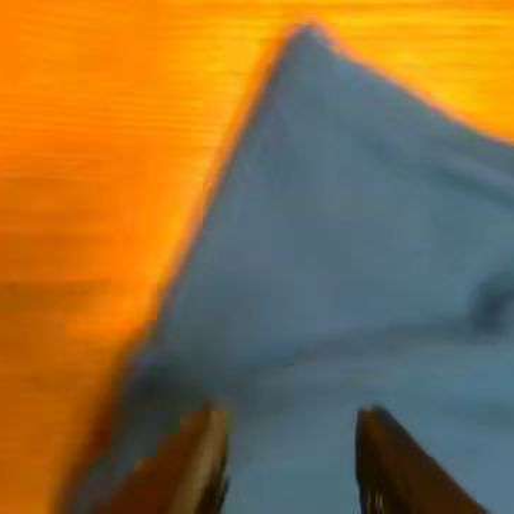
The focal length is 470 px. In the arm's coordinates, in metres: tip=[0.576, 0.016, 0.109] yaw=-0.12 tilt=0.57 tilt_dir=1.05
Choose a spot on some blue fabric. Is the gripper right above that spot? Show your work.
Blue fabric: at (409, 243)
Spot straight below the gripper: (231, 349)
Error right in the picture ≈ 0.085 m
Error up in the picture ≈ 0.049 m
Picture right, in the arm's axes = (cos(yaw), sin(yaw)) = (cos(-0.12), sin(-0.12)) = (0.993, -0.120)
Picture up, in the arm's axes = (-sin(yaw), cos(yaw)) = (0.120, 0.993)
Move = error right × picture right + error up × picture up = 0.085 × (0.993, -0.120) + 0.049 × (0.120, 0.993) = (0.090, 0.038) m
Goal = tip + move = (0.576, 0.016) + (0.090, 0.038) = (0.666, 0.054) m
Length of the move = √(0.090² + 0.038²) = 0.098 m
Lined up (within 0.02 m)? 0.098 ≥ 0.02, so no
